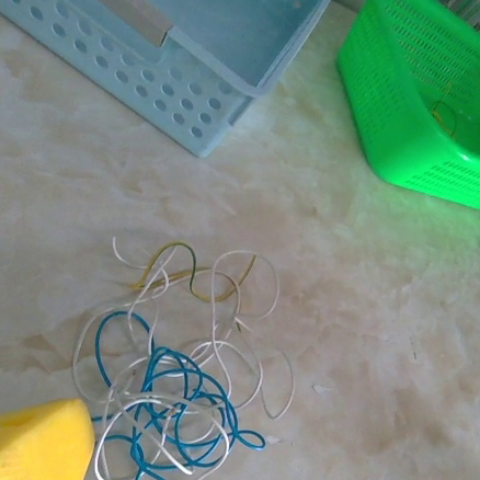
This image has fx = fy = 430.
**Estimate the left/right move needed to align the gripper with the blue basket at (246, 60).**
5.7 centimeters left

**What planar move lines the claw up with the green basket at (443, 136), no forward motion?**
11.7 centimeters right; 1.0 centimeters up

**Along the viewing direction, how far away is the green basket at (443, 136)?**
Roughly 36.9 centimeters

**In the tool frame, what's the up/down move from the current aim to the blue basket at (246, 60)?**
6.9 centimeters up

